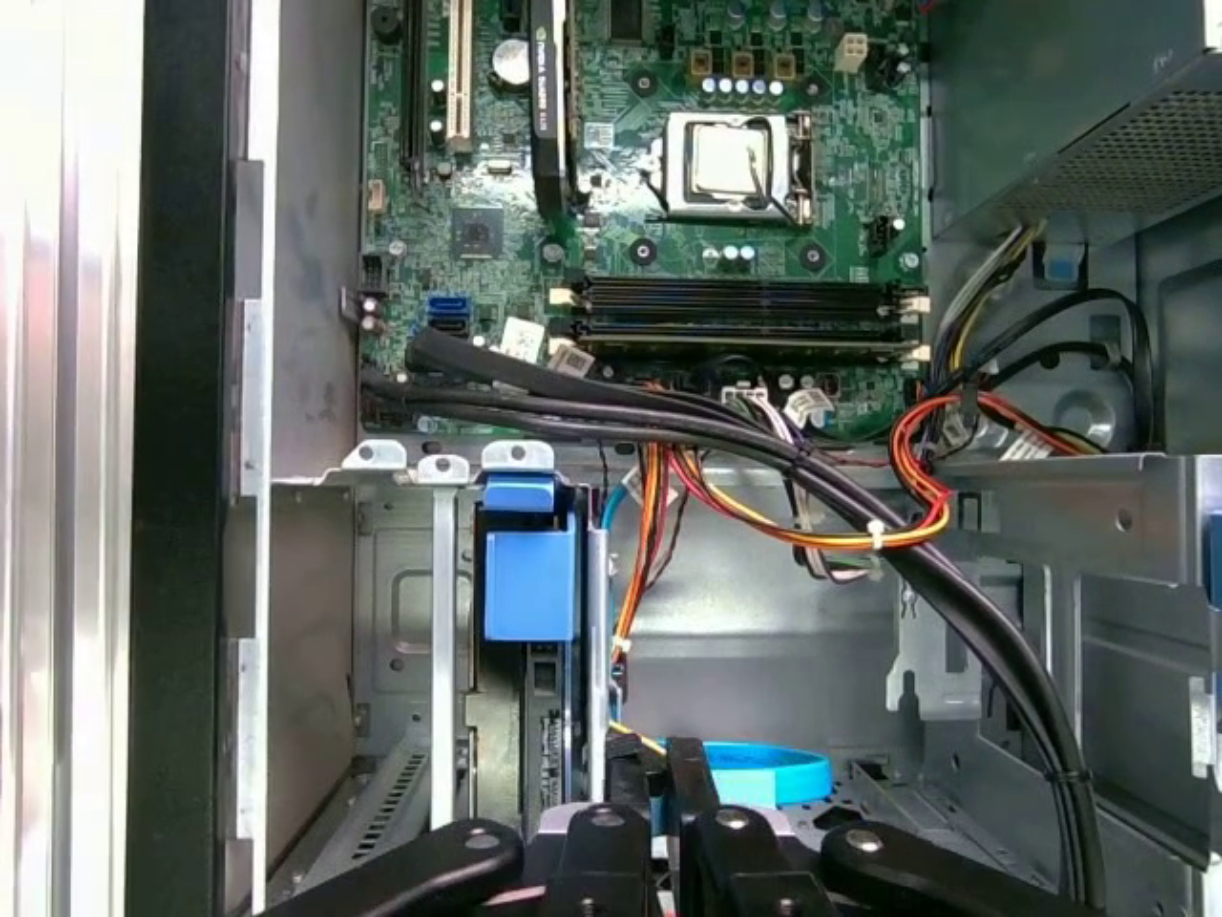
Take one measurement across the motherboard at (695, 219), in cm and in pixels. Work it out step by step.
Real size ≈ 24.4 cm
Edge pixels: (363, 219), (921, 219)
Size in pixels = 921 - 363 = 558 px
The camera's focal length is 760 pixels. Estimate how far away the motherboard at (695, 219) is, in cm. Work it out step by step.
Distance = focal length * real size / size in pixels = 760 * 24.4 / 558 = 33.2 cm
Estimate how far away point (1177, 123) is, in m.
0.235
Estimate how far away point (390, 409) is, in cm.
31.0
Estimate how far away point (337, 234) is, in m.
0.291
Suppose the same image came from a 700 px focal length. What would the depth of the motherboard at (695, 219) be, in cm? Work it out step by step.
Distance = focal length * real size / size in pixels = 700 * 24.4 / 558 = 30.6 cm
